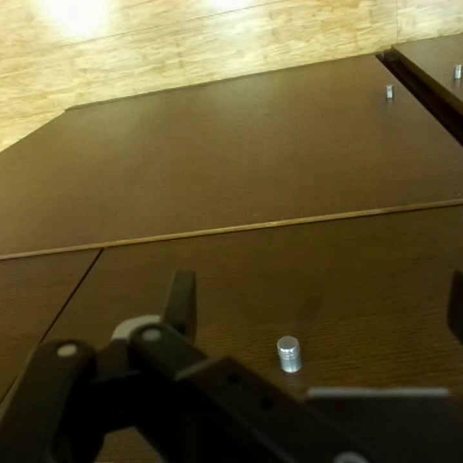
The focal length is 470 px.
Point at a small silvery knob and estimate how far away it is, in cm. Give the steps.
Location: (290, 355)
Edges: (286, 336), (292, 373)
Size in pixels = sqrt((292 - 286)^2 + (373 - 336)^2) = 37 px
Real size ≈ 2.1 cm
Depth = focal length * real size / size in pixels = 470 * 2.1 / 37 = 26.7 cm
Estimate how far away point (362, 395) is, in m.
0.097
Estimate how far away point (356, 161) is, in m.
0.496
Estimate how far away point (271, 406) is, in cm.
8.5
